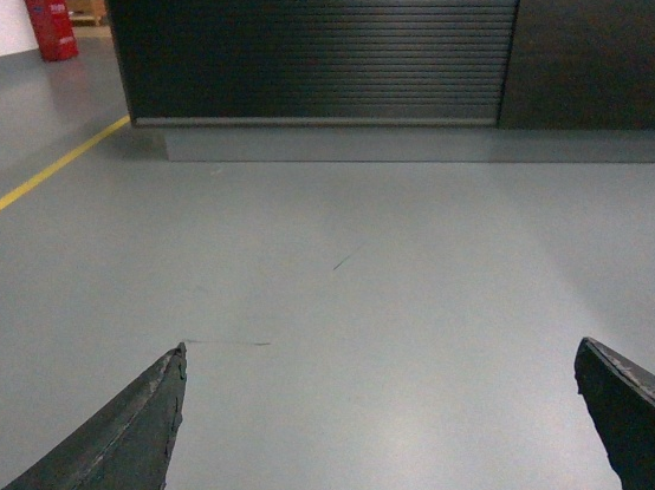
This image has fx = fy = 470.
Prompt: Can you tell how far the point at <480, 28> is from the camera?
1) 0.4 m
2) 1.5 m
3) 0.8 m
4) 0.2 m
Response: 2

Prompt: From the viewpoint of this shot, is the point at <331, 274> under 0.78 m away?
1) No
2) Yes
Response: 1

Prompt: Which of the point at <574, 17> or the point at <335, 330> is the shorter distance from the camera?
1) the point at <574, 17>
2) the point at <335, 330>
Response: 2

